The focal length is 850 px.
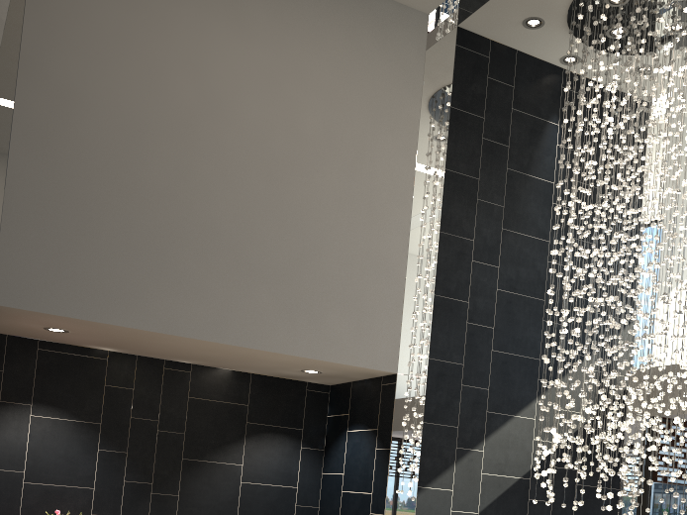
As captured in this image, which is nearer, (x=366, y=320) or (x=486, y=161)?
(x=366, y=320)

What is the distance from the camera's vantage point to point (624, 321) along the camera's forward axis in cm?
653

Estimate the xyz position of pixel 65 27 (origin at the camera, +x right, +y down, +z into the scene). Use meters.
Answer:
(-1.96, -1.57, 6.56)

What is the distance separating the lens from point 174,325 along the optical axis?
6.43m

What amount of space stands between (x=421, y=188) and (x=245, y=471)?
9.81ft

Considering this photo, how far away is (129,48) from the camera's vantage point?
675cm

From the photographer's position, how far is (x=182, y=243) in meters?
6.60

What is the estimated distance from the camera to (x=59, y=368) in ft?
23.7

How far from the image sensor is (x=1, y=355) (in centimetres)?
704

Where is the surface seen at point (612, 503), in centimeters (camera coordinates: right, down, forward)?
(263, 235, 802)

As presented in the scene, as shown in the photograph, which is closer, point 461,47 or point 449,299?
point 449,299

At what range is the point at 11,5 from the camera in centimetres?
642

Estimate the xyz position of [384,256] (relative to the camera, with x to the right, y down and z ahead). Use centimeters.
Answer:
(35, 0, 739)

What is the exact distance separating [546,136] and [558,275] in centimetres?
195

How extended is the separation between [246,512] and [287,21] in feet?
13.7

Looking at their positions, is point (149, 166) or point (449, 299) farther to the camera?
point (449, 299)

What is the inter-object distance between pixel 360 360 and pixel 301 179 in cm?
152

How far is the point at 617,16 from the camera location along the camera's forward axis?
7.19 m

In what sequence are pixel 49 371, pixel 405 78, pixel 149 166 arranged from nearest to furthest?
1. pixel 149 166
2. pixel 49 371
3. pixel 405 78

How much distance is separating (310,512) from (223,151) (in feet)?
11.2

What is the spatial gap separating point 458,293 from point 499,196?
1017mm

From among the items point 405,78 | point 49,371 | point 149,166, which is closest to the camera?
point 149,166

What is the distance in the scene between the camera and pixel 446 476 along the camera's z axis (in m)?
7.24
